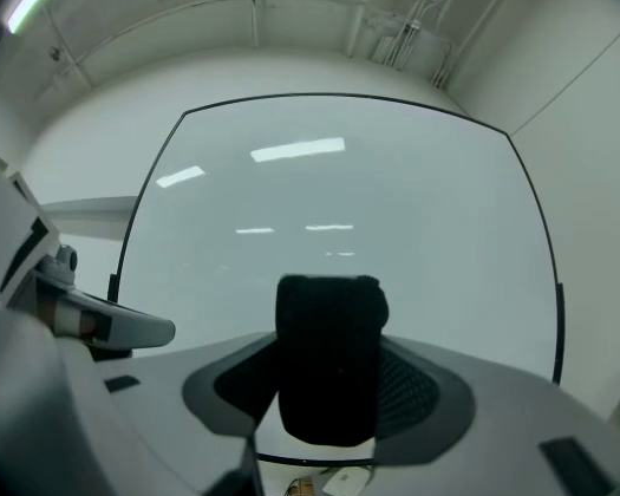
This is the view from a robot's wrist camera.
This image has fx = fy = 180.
Distance of the point at 186,204 from camera < 200 millimetres?
a. Yes b. No
b.
Does the black eraser at 327,351 appear closer to the camera than the point at 330,247 in this picture?
a. No b. Yes
b.
How much is the distance from the point at 219,110 to the black eraser at 327,351?
a. 361 millimetres b. 687 millimetres
b.
Is the separation between the point at 226,325 and the camera under 460 millimetres?
a. Yes b. No
a.
Which one is closer to the lens, the point at 219,110 or the point at 406,306, in this image?
a. the point at 406,306 b. the point at 219,110
a.
How far is the point at 242,333 from where the picture was taken?
a. 502 millimetres b. 279 millimetres
b.
